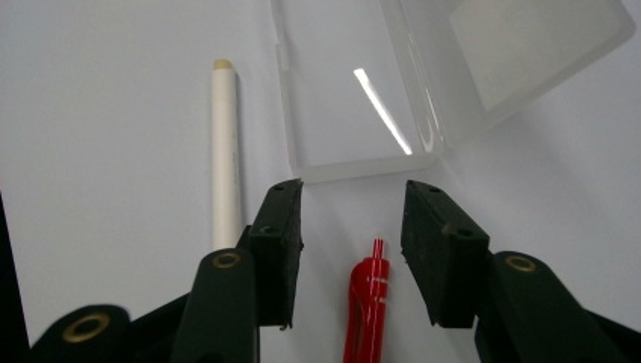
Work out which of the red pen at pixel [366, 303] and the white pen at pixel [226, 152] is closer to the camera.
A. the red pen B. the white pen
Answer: A. the red pen
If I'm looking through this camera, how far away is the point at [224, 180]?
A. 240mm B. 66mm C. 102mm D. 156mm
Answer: D. 156mm
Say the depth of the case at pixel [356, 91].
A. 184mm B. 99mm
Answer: A. 184mm
